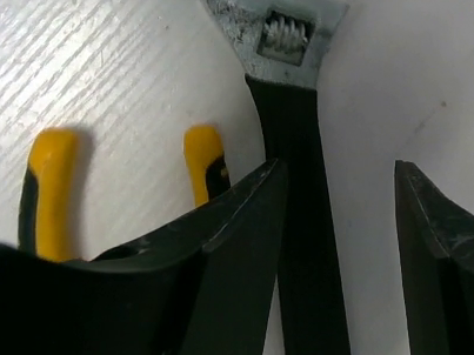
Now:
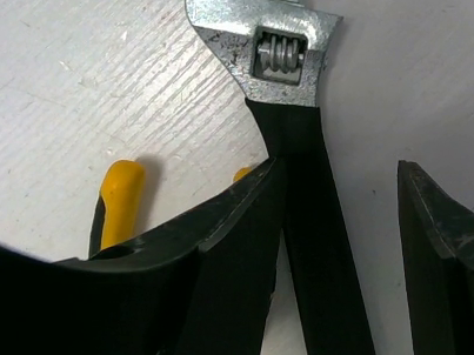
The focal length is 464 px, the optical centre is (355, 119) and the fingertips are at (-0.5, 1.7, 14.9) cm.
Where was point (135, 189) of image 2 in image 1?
[70, 159]
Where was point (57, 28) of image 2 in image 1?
out of view
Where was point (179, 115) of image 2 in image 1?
[101, 78]
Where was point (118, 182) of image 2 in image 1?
[52, 152]
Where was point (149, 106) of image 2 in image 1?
[65, 70]
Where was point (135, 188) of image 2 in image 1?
[70, 158]
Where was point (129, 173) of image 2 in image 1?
[63, 142]
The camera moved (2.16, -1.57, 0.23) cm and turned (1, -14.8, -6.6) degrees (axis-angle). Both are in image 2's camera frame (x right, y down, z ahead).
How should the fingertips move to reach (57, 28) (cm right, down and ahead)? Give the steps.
In image 1: out of view, so can't triangulate
Depth ≈ 15.2 cm
Right of the camera = (x − centre x) × depth ÷ focal length = (57 − 355) × 15.2 ÷ 464 = -9.8 cm
Down from the camera = (y − centre y) × depth ÷ focal length = (28 − 119) × 15.2 ÷ 464 = -3.0 cm
Offset = (right, down, depth) − fingertips = (-9.8, -3.0, 15.2) − (-0.5, 1.7, 14.9) = (-9.3, -4.7, 0.3) cm
Between the fingers? no
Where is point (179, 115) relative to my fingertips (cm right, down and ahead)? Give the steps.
In image 1: (101, 78)
Lens distortion: small
Without the rotation = (101, 78) rotated by (-1, 14.8, 6.6) degrees = (245, 70)
Disparity in x = 245 − 179 = 66 px
Pixels from centre = 245 − 355 = -110 px
Depth = (focal length × move right − pixels from centre × move ahead) ÷ disparity = (464 × 2.16 − (-110) × 0.23) ÷ 66 = (1002.24 − (-25.3)) ÷ 66 = 1027.54 ÷ 66 = 15.6 cm
Right of the camera = (x − centre x) × depth ÷ focal length = (179 − 355) × 15.6 ÷ 464 = -5.9 cm
Down from the camera = (y − centre y) × depth ÷ focal length = (115 − 119) × 15.6 ÷ 464 = -0.1 cm
Offset = (right, down, depth) − fingertips = (-5.9, -0.1, 15.6) − (-0.5, 1.7, 14.9) = (-5.4, -1.8, 0.7) cm
Between the fingers? no
